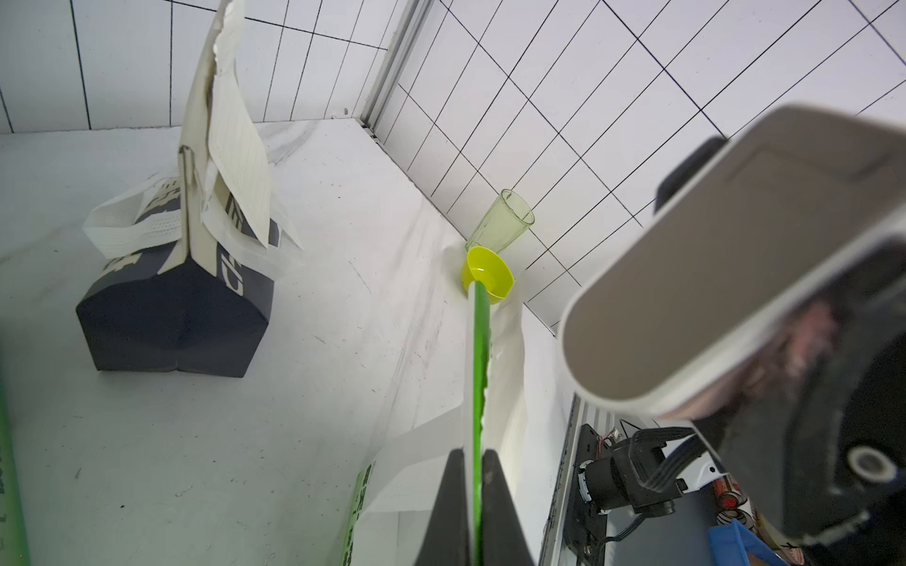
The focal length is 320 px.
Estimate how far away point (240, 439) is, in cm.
28.4
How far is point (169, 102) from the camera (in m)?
0.405
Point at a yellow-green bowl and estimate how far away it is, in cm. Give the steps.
Pixel: (486, 268)
Opposite edges: (464, 263), (512, 286)
Apparent size = √((512 − 464)² + (286 − 263)²) = 53 px
Actual size ≈ 10.3 cm
Distance from the camera = focal length × actual size / apparent size = 320 × 10.3 / 53 = 62.2 cm
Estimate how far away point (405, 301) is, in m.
0.492
